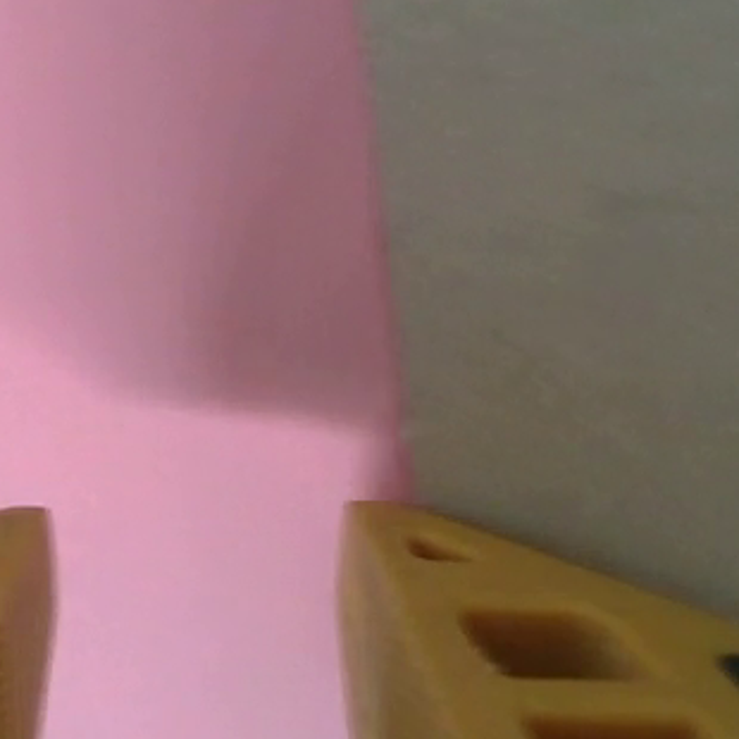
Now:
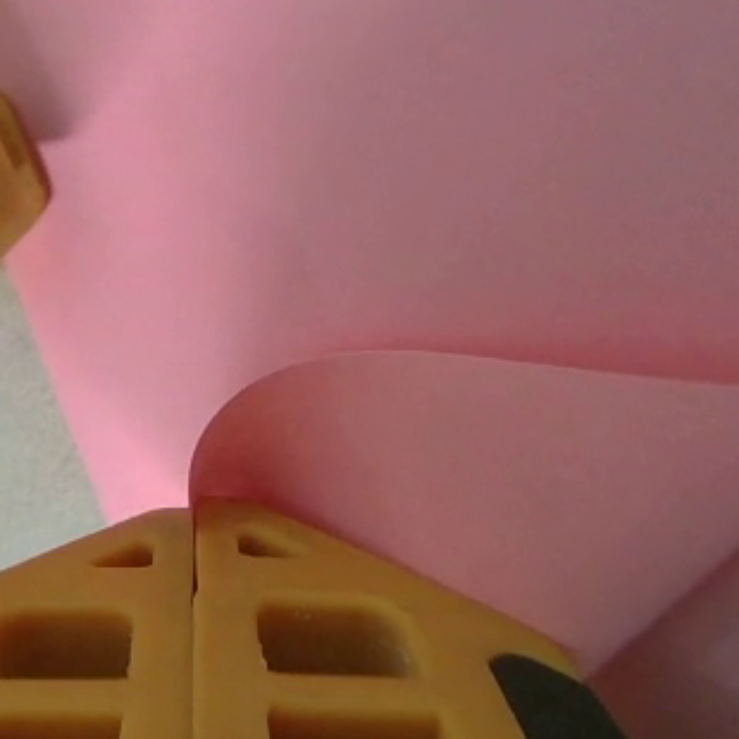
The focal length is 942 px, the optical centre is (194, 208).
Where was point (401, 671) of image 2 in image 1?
on the gripper
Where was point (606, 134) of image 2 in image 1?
[210, 272]
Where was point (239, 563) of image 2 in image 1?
on the gripper
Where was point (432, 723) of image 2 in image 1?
on the gripper
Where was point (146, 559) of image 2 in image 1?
on the gripper
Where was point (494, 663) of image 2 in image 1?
on the gripper
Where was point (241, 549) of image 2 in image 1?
on the gripper
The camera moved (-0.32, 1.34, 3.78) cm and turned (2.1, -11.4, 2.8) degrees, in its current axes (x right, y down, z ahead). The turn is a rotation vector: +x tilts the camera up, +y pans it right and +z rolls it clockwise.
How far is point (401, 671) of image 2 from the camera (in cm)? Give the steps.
Match in image 1: it moves with the camera, so can't triangulate
Depth by eye ≈ 6.8 cm
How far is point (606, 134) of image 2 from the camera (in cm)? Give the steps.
Match in image 1: (210, 272)
Lens distortion: small
Without the rotation = (210, 272) rotated by (-2.1, 11.4, -2.8) degrees = (405, 303)
Shift in x = 405 − 606 = -201 px
Pixels from centre = 405 − 194 = 211 px
Depth = (focal length × move right − pixels from centre × move ahead) ÷ shift = (942 × (-0.32) − 211 × 3.78) ÷ (-201) = (-301.44 − 797.58) ÷ (-201) = -1099.02 ÷ (-201) = 5.5 cm
